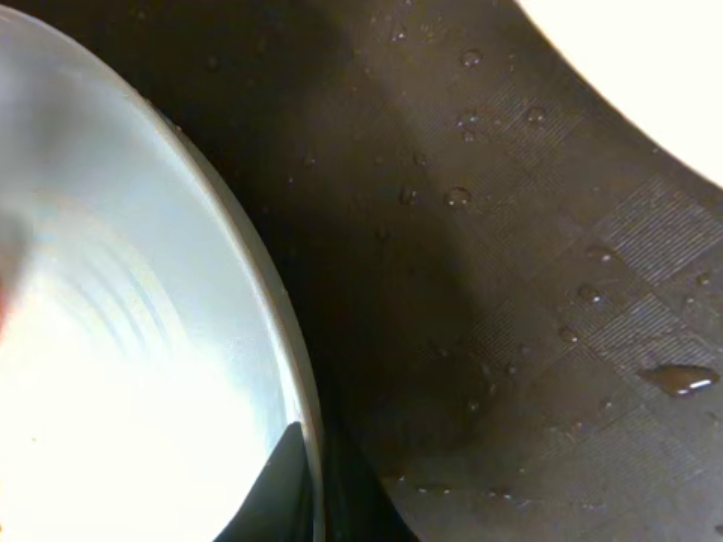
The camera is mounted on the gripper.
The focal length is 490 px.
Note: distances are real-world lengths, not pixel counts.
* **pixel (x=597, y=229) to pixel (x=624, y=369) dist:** 0.023 m
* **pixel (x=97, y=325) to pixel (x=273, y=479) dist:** 0.070 m
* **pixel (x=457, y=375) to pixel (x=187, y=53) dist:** 0.085 m
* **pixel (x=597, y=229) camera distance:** 0.079 m
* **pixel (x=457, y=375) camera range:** 0.091 m
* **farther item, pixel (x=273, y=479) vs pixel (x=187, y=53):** pixel (x=187, y=53)
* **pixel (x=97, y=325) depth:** 0.113 m
